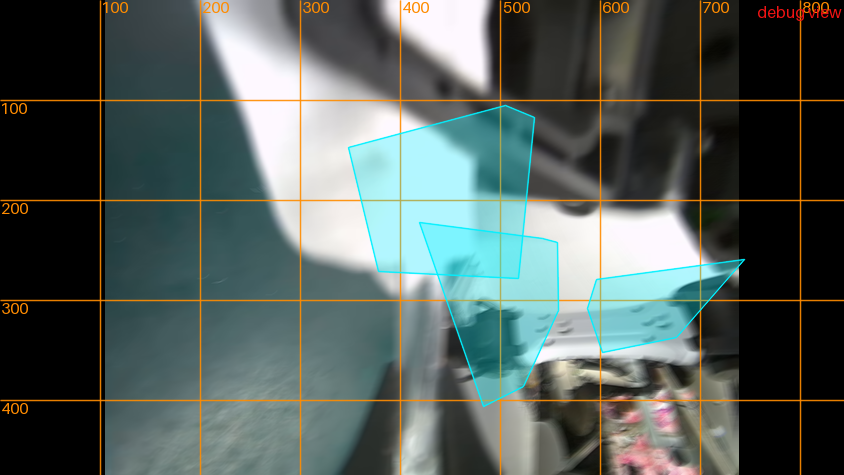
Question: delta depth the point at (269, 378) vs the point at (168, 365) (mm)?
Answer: Approx. 53 millimetres.

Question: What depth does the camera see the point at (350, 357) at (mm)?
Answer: Approx. 315 millimetres.

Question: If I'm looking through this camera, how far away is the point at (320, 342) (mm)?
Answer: Approx. 286 millimetres.

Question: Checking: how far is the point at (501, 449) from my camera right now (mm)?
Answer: Approx. 604 millimetres.

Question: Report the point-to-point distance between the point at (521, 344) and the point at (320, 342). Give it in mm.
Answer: Approx. 280 millimetres.

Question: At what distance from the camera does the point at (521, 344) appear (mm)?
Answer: Approx. 397 millimetres.

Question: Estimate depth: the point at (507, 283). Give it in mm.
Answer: Approx. 720 millimetres.

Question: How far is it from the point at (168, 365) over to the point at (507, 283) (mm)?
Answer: Approx. 672 millimetres.

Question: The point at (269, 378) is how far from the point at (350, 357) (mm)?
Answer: Approx. 96 millimetres.

